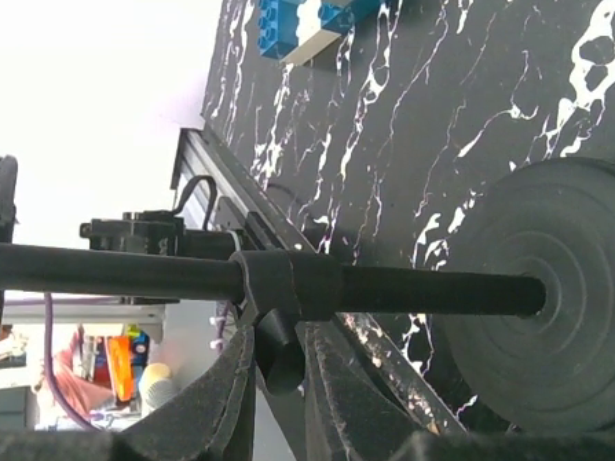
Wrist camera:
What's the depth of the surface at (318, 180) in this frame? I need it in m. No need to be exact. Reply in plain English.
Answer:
From the viewpoint of this photo, the surface at (318, 180) is 0.43m away.
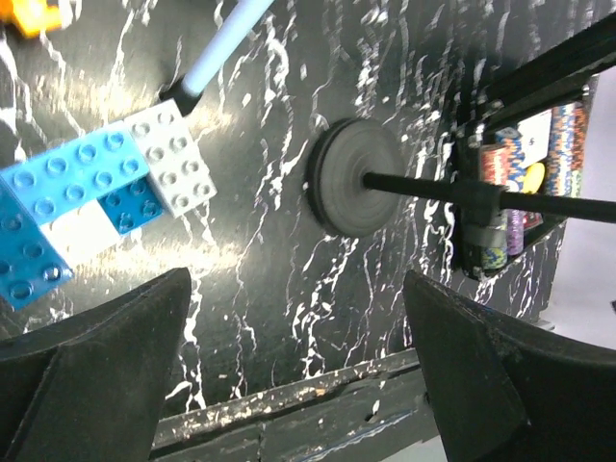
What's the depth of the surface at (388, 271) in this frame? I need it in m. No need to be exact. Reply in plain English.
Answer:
From the viewpoint of this photo, the surface at (388, 271) is 0.43m away.
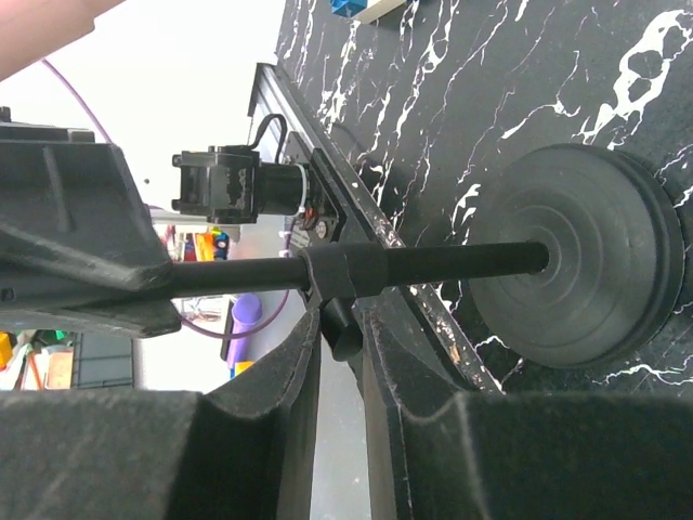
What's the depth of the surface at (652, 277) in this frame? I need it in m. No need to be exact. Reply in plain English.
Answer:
From the viewpoint of this photo, the surface at (652, 277) is 0.17m away.
